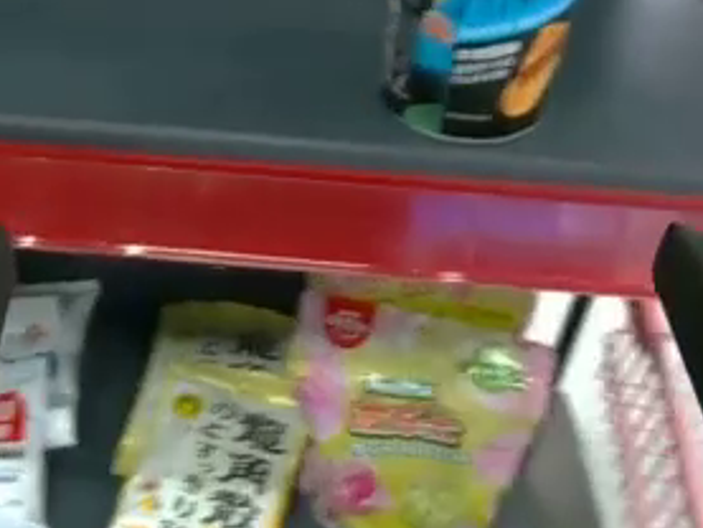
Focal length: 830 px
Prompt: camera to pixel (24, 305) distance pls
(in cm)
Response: I'd say 71.2 cm.

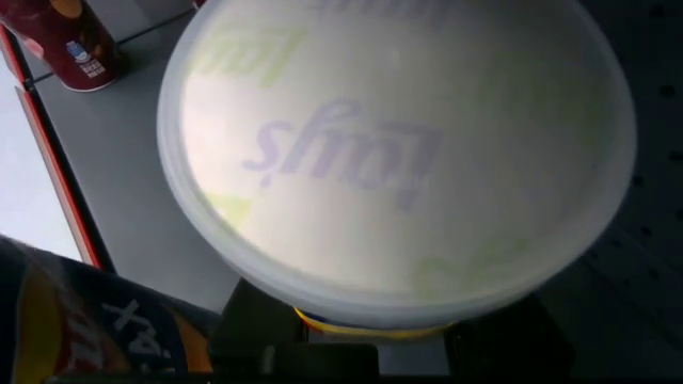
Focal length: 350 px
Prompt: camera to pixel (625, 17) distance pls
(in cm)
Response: I'd say 16.1 cm.

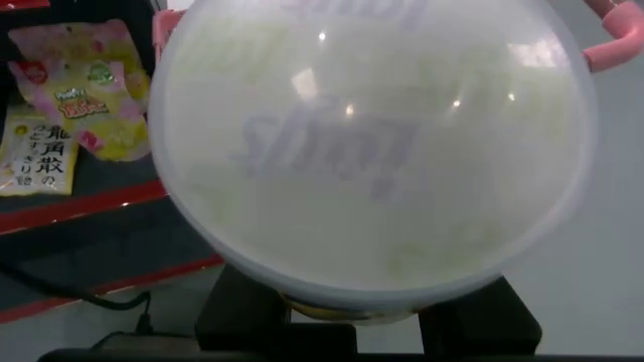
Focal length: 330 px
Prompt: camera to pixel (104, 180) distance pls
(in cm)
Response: I'd say 64.3 cm.

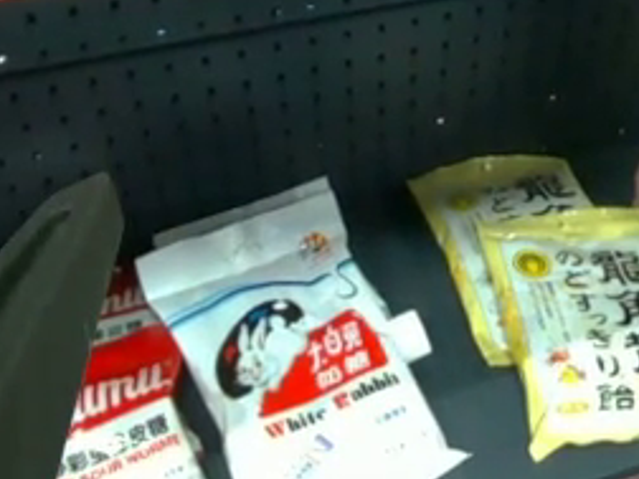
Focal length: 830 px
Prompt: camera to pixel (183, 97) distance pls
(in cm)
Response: I'd say 58.2 cm.

